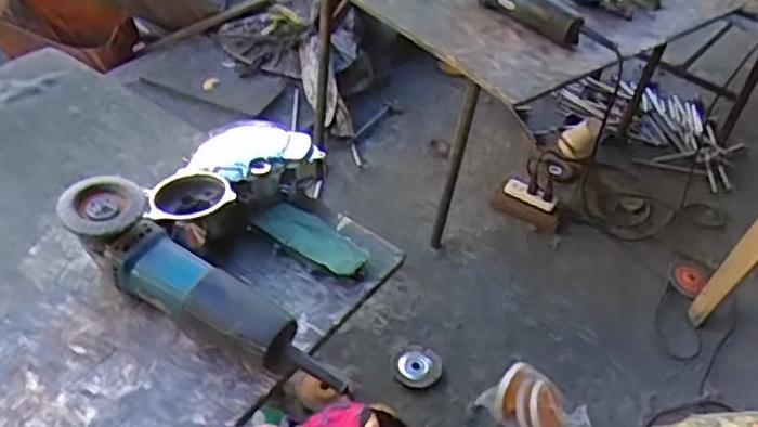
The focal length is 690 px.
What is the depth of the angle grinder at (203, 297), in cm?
68.3
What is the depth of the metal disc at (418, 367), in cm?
117.3
